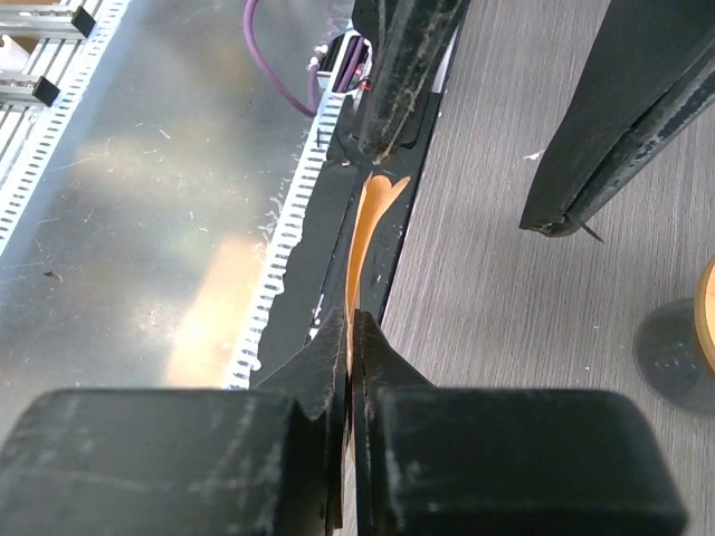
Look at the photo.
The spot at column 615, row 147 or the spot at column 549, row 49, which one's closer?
Of the spot at column 549, row 49 and the spot at column 615, row 147, the camera is closer to the spot at column 615, row 147.

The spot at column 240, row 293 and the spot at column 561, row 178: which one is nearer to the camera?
Depth-wise, of the spot at column 240, row 293 and the spot at column 561, row 178, the nearer is the spot at column 561, row 178.

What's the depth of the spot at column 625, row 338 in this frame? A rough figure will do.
The spot at column 625, row 338 sits 14 inches from the camera.

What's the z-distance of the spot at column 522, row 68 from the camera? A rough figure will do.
The camera depth at the spot at column 522, row 68 is 17 inches.

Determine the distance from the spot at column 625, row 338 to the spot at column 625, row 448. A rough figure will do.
The distance from the spot at column 625, row 338 to the spot at column 625, row 448 is 15 inches.

